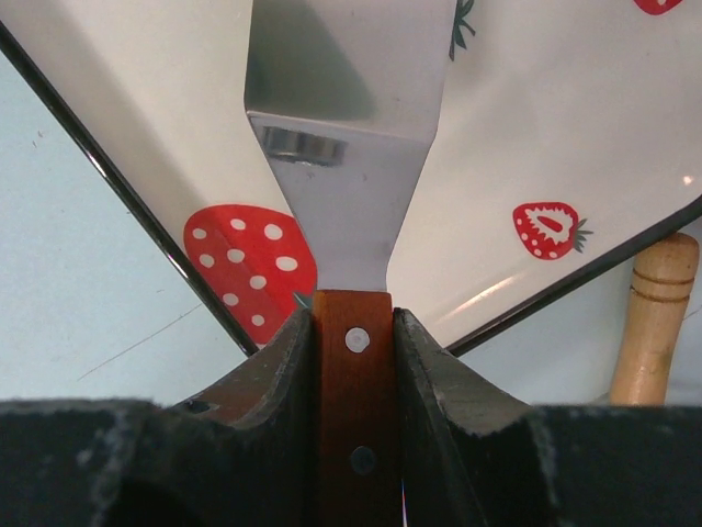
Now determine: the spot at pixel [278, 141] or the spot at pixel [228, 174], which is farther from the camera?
the spot at pixel [228, 174]

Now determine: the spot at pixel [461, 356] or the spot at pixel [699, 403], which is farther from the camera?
the spot at pixel [699, 403]

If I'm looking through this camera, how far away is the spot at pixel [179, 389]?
0.240m

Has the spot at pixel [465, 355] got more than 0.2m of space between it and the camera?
yes

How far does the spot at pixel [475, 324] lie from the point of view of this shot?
0.247m

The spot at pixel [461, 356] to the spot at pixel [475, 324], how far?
0.018m

